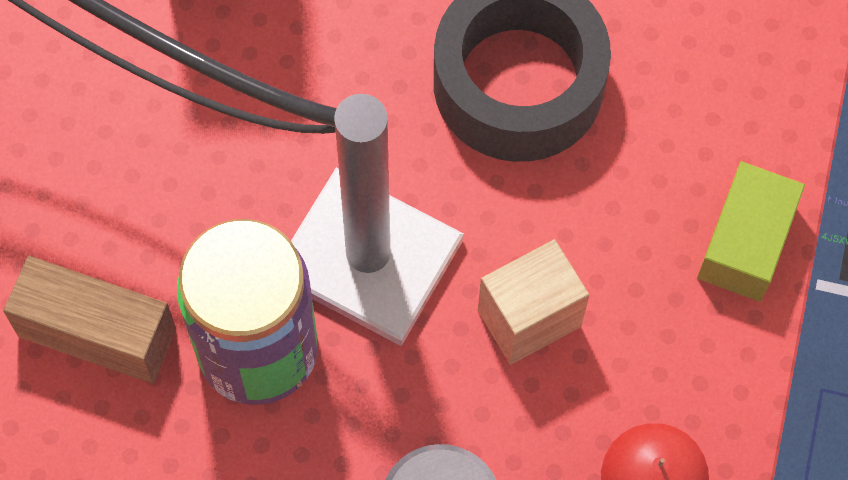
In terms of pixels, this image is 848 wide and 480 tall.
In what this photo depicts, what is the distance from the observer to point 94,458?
1.236 meters

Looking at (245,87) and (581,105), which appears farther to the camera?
(581,105)

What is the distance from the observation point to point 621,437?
1.199 m

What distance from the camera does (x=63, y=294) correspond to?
1.217 metres

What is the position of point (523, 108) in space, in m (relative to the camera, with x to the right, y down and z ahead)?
(0.062, -0.081, 1.266)

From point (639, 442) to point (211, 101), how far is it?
316 millimetres

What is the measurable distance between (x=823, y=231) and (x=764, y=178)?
1.004 metres

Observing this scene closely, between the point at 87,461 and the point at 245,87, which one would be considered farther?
the point at 87,461

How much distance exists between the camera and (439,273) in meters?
1.264

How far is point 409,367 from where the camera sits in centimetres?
125.7

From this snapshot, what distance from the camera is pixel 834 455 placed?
2151 mm

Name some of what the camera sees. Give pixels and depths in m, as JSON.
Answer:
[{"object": "box", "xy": [751, 231], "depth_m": 1.249}]

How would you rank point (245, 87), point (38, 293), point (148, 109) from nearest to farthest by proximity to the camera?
point (245, 87) < point (38, 293) < point (148, 109)

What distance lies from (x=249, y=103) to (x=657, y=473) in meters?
0.361

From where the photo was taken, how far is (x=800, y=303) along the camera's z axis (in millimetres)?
1273

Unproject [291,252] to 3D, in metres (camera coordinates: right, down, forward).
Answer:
(-0.074, 0.007, 1.138)

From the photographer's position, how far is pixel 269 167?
4.274 ft

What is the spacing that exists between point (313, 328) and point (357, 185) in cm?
11.6
